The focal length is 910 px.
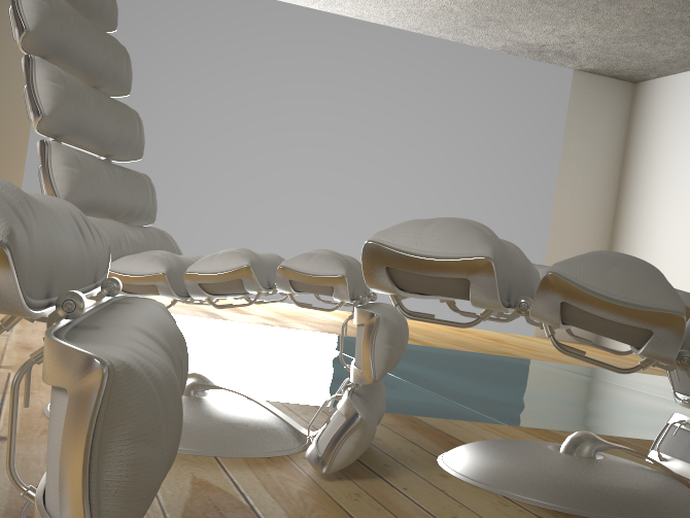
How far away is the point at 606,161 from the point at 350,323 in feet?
11.8

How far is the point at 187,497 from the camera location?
133cm

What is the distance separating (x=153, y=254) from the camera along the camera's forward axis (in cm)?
166

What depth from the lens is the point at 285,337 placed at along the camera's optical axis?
4.31m

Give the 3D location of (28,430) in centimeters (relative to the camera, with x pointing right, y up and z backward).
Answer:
(-56, -30, -159)

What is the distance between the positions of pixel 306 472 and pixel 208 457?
18 centimetres

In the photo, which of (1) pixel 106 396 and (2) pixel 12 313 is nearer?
(1) pixel 106 396

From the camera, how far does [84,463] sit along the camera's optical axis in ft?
1.63

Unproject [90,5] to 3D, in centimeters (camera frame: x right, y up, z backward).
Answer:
(-57, 57, -202)

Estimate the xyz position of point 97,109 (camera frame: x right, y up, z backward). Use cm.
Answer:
(-50, 30, -182)

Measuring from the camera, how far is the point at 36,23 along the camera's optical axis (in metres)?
1.65

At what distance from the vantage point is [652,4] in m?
6.30

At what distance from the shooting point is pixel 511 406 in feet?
9.88

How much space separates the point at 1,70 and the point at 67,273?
21.9 feet

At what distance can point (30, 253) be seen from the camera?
555 millimetres

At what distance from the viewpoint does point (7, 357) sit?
238 centimetres

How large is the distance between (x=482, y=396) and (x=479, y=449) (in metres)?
1.29

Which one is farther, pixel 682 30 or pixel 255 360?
pixel 682 30

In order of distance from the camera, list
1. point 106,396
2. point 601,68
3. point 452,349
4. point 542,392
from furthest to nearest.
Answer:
point 601,68 → point 452,349 → point 542,392 → point 106,396

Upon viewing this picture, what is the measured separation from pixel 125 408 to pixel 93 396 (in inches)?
0.9

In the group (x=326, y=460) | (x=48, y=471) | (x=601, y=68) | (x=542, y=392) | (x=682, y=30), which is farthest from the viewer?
(x=601, y=68)

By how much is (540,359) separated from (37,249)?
5068 mm
